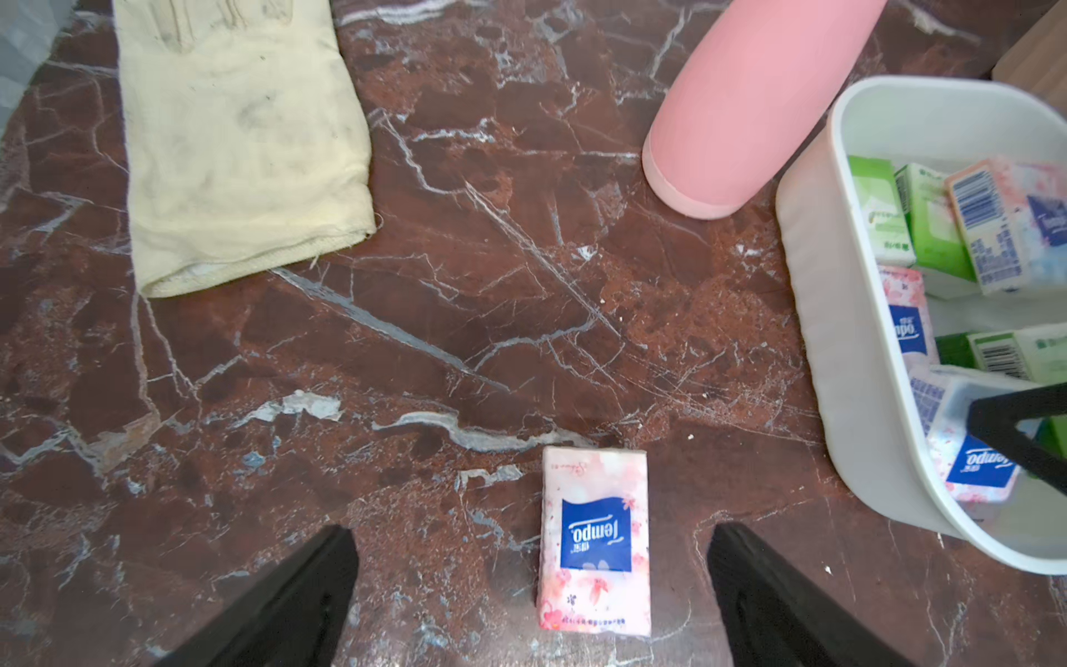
[request] Asked to hand over the left-hand one of the two as seen in the picture, which would you give, the beige glove or the pink packet @ x=594, y=506?
(A) the beige glove (B) the pink packet
[reply] A
[request] Which side of the photo, top or bottom, should a crop start from so that the pink packet @ x=594, y=506 disappears before the pink spray bottle @ x=750, y=95?
(A) bottom (B) top
[reply] A
[request] If something is placed just left of the pink spray bottle @ x=750, y=95 in the picture, is it on the side of the pink spray bottle @ x=750, y=95 that faces the beige glove?
(A) no (B) yes
[reply] B
[request] To move the box @ x=942, y=260 farther from the middle of the picture, which way would it have to go, left or right?
(A) right (B) left
[reply] A
[request] If you read the image row by row starting at the top edge, which of the beige glove or the pink packet @ x=594, y=506 comes up first?
(A) the beige glove (B) the pink packet
[reply] A
